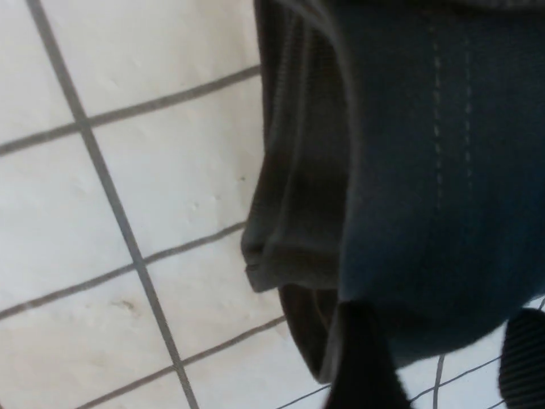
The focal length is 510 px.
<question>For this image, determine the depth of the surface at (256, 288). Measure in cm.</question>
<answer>Approximately 14 cm.</answer>
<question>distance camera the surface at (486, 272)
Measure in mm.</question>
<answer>Approximately 105 mm.</answer>
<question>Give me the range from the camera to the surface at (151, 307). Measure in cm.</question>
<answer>Approximately 14 cm.</answer>
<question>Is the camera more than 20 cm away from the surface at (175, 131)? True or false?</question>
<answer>False.</answer>
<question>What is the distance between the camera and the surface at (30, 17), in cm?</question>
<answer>Approximately 9 cm.</answer>
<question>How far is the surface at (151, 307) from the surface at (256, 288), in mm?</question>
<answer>Approximately 29 mm.</answer>
